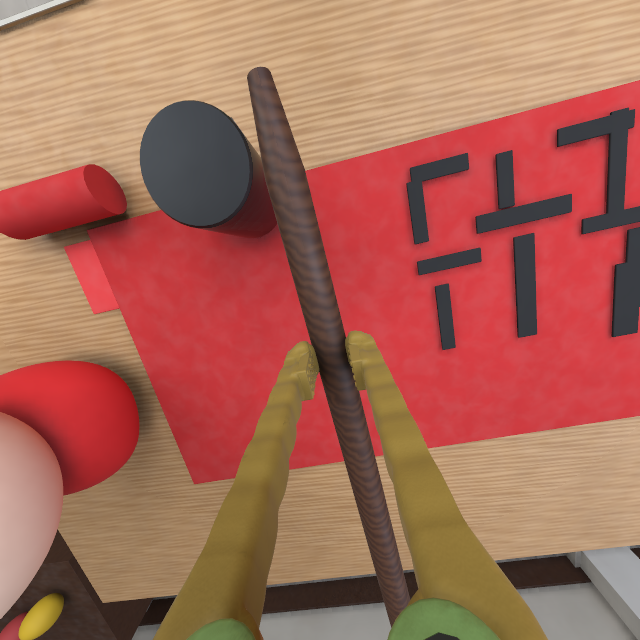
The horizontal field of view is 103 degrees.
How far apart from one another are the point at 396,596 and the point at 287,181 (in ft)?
1.085

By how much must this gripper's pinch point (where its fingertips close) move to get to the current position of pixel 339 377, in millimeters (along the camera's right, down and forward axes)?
(5, 14, -4)

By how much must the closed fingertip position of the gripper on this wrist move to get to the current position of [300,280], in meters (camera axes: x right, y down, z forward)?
(-0.020, -0.047, -0.017)

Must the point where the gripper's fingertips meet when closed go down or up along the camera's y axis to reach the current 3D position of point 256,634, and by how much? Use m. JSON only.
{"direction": "down", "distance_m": 0.032}

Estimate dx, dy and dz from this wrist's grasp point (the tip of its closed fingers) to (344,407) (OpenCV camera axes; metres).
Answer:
(0.009, 0.036, 0.001)

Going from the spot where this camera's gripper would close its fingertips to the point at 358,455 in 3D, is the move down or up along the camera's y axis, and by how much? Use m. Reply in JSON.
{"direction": "down", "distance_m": 0.073}

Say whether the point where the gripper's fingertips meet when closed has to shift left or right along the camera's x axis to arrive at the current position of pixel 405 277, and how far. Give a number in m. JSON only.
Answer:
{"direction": "right", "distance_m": 0.177}

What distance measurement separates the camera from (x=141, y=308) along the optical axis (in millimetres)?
598

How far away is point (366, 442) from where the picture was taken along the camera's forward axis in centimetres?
18.3

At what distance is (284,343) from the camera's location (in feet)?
1.979

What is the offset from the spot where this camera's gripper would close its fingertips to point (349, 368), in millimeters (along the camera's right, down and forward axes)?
(12, 9, -1)

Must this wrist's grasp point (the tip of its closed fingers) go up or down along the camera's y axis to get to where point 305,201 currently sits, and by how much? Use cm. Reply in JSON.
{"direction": "up", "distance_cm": 9.1}

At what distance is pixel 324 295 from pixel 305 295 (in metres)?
0.012

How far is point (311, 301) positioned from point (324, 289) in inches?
0.42

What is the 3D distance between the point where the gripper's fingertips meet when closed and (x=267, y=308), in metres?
0.435

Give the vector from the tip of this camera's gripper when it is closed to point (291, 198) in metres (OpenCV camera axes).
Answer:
(-0.024, -0.091, -0.031)

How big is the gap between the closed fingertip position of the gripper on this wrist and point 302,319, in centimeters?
41.8

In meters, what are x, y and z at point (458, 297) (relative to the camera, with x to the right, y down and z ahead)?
(0.303, -0.049, 0.558)

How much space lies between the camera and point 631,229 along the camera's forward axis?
1.652 feet

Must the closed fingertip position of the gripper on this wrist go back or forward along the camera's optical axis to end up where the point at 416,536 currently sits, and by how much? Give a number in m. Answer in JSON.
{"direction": "back", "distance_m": 0.120}
